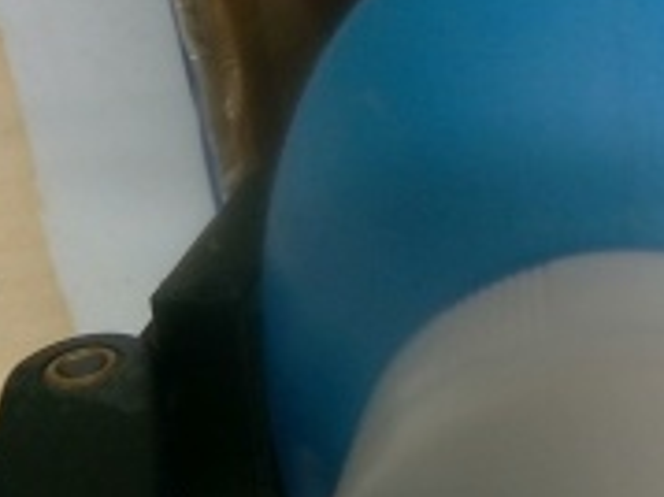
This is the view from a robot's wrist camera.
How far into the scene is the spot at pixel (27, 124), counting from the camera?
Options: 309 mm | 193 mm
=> 309 mm
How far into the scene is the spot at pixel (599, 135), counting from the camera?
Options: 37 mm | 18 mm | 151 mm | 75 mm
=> 75 mm
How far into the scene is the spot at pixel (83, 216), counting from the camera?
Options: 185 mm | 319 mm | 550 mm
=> 319 mm
